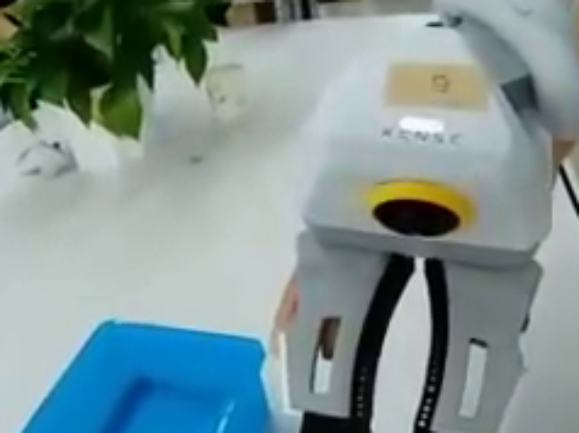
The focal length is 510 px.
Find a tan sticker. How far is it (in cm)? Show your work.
Position in the image: (414, 83)
Endpoints: (385, 87), (487, 87)
Size in the image = 487 - 385 = 102 px
True size ≈ 2.6 cm
Distance from the camera = focal length * true size / size in the image = 510 * 2.6 / 102 = 13.0 cm
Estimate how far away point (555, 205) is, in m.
0.498
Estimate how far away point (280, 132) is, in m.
0.728
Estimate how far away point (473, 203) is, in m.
0.126
